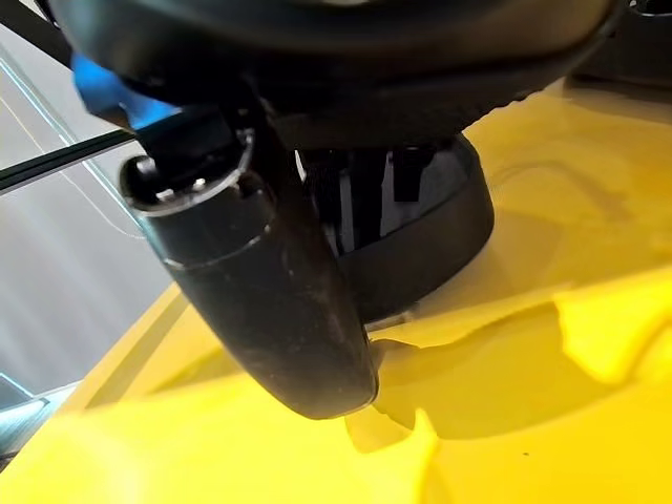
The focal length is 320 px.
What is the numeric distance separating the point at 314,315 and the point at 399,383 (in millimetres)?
51

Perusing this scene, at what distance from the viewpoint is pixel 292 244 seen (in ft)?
0.186

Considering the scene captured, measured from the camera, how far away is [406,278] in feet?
0.323

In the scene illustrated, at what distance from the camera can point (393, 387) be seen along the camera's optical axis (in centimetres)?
9.9

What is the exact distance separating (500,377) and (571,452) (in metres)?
0.022

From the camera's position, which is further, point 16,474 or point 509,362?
point 16,474

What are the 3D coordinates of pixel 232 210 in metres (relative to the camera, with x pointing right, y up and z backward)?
(-0.016, 0.008, -0.049)

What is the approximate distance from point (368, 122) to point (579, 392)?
3.18 inches

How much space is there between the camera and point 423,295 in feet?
0.335

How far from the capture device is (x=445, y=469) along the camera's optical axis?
0.076 metres

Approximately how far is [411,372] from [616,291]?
6.4 cm

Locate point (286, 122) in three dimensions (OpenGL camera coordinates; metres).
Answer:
(-0.010, 0.028, -0.063)

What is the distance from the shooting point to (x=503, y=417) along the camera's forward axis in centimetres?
7.9

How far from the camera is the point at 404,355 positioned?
106 mm

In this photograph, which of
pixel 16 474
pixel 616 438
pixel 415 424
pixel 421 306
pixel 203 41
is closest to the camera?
pixel 203 41

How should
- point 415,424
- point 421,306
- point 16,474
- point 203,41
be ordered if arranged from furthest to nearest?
1. point 16,474
2. point 421,306
3. point 415,424
4. point 203,41

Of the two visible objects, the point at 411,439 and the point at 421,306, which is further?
the point at 421,306

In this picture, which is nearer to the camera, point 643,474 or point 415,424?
point 643,474

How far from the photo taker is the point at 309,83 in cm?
5.5

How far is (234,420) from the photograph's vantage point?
0.121 m

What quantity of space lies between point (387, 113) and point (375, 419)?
8.3cm

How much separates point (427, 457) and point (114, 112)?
98mm

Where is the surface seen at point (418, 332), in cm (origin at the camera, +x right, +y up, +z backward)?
(2.9, -2.5, -11.1)
